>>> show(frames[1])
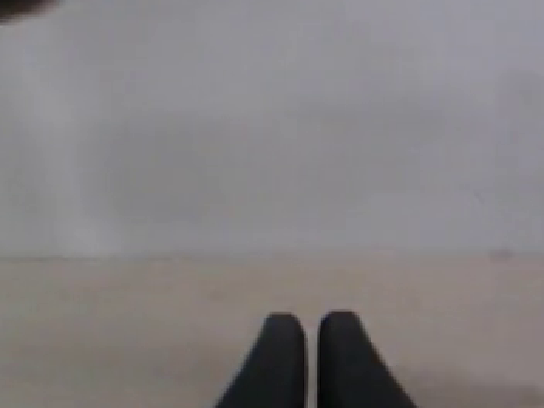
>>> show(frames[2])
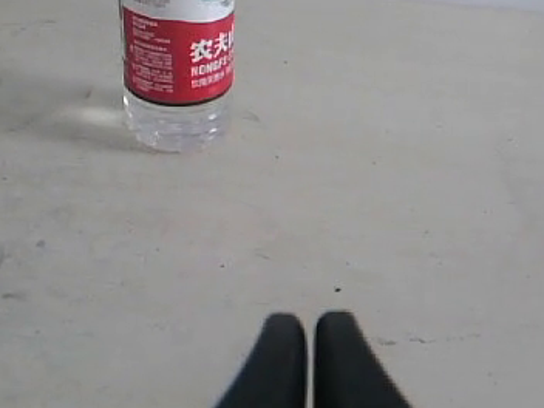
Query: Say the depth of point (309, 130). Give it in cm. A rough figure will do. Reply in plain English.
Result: About 49 centimeters from the camera.
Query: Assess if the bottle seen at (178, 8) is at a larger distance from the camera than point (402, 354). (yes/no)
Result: yes
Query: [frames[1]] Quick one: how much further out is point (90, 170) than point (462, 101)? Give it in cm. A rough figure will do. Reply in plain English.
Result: Around 27 centimeters deeper.
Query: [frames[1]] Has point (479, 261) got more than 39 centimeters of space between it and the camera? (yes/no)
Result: yes
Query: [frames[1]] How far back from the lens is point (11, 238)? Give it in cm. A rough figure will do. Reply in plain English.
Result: 109 centimeters, roughly.
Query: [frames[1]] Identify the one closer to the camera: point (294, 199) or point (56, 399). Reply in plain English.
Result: It's point (56, 399).
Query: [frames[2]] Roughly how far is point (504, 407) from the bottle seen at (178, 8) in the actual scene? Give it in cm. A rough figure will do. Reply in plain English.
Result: Straight line: 25 centimeters.
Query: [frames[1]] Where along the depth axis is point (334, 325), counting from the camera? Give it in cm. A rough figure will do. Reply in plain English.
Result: About 11 centimeters.
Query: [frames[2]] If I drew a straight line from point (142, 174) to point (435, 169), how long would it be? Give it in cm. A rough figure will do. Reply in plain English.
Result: It comes to 18 centimeters.
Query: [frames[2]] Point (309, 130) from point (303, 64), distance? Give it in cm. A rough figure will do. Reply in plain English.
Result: Looks like 9 centimeters.
